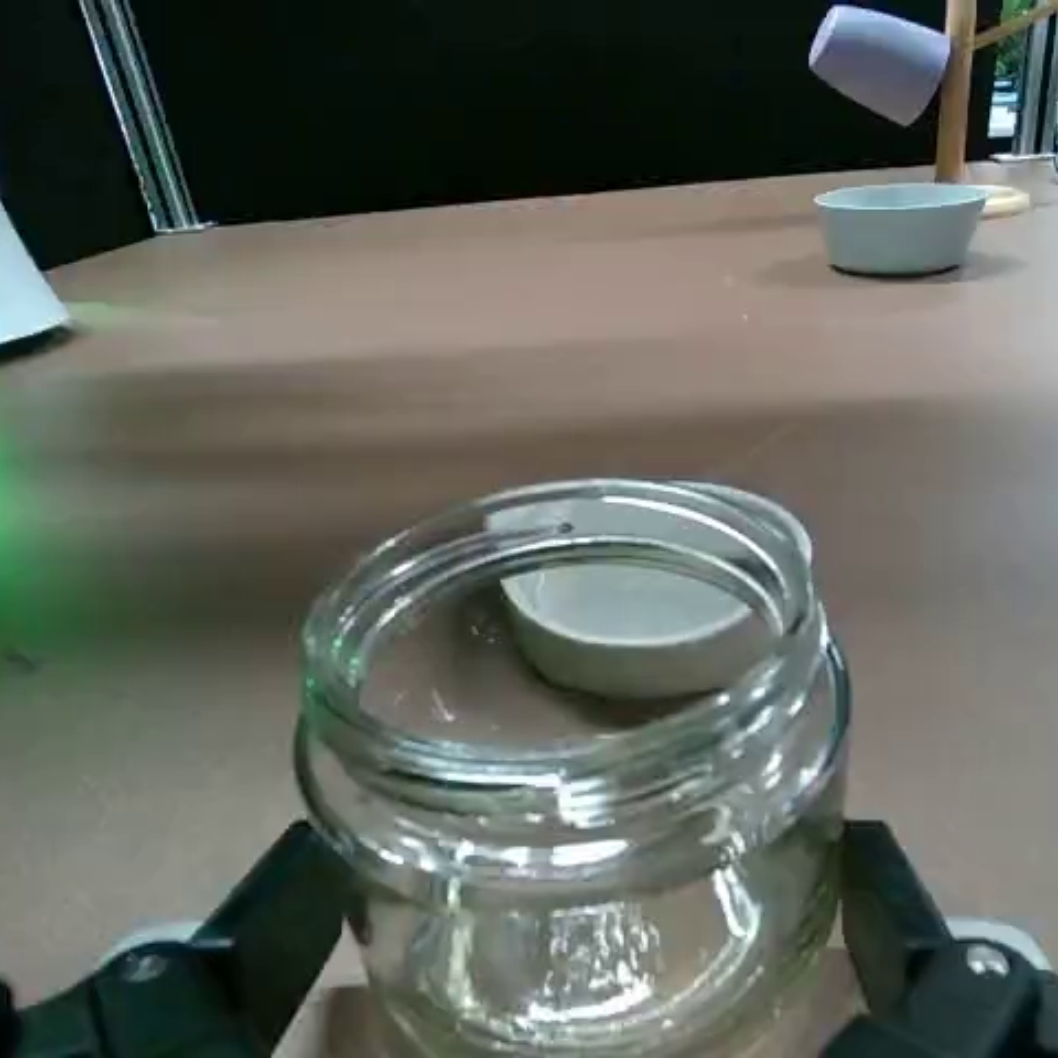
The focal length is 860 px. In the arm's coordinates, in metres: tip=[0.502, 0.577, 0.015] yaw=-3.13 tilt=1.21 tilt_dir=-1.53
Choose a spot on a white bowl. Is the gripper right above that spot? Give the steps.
White bowl: pixel (642, 602)
Where the gripper would land: (605, 887)
Gap right in the image: about 0.009 m
Gap up in the image: about 0.051 m
Image right, in the arm's axes = (cos(yaw), sin(yaw)) = (cos(-3.13), sin(-3.13)) = (-1.000, -0.012)
Image up, in the arm's axes = (-sin(yaw), cos(yaw)) = (0.012, -1.000)
Move = gap right * image right + gap up * image up = 0.009 * (-1.000, -0.012) + 0.051 * (0.012, -1.000) = (-0.008, -0.051) m
New position = tip + move = (0.502, 0.577) + (-0.008, -0.051) = (0.494, 0.526) m
Distance to move = sqrt((-0.008)^2 + (-0.051)^2) = 0.052 m
Lined up (within 0.02 m)? 0.052 >= 0.02, so no
